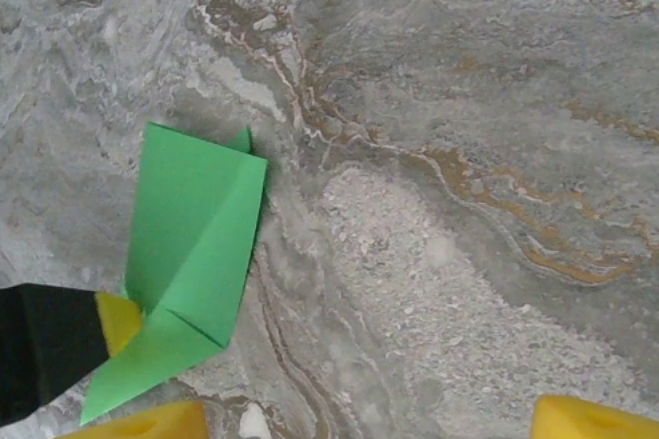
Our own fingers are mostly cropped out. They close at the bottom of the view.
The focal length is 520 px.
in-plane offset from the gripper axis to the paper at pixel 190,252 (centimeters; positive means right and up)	[-9.5, -6.1]
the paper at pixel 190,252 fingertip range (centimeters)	21.3
